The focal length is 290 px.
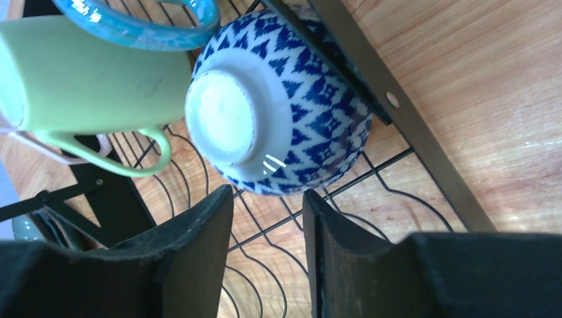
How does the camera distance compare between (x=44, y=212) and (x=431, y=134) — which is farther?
(x=44, y=212)

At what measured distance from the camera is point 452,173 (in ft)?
0.491

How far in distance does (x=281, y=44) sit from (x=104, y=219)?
0.840 feet

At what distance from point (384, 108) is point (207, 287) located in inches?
3.85

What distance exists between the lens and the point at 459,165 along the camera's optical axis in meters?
0.159

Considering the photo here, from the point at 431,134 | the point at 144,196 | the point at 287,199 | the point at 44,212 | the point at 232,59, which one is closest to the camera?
the point at 232,59

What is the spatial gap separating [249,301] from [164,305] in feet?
0.842

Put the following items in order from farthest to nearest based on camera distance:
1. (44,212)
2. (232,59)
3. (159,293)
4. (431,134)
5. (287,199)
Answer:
1. (44,212)
2. (287,199)
3. (431,134)
4. (232,59)
5. (159,293)

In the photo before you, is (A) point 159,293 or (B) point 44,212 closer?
(A) point 159,293

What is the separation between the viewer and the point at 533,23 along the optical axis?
0.422ft

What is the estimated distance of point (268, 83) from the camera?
0.128 m

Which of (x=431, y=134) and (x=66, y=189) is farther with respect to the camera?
(x=66, y=189)

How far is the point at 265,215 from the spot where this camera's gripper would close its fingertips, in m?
0.109

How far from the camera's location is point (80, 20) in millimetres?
121

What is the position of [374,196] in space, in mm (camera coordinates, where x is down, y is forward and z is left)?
(27, 192, -65)

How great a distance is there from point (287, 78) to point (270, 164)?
0.043m

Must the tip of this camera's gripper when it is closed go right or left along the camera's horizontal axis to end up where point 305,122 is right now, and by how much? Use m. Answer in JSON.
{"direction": "right", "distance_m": 0.019}

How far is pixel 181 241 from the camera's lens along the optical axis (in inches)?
3.17

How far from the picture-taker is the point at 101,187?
0.287 meters

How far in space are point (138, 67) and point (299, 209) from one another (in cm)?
15.4

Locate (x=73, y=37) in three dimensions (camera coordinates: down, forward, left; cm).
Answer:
(-6.8, 15.9, 11.6)

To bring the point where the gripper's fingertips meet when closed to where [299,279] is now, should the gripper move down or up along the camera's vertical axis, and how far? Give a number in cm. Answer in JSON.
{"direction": "down", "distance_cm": 9.0}

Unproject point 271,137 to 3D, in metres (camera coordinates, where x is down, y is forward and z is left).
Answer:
(-0.009, 0.135, 0.003)

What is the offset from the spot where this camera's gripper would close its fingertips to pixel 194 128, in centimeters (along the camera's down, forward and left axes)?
(-3.3, 0.2, 3.9)

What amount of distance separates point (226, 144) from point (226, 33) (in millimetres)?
55

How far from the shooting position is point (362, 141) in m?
0.155

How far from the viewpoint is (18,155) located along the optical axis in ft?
2.021
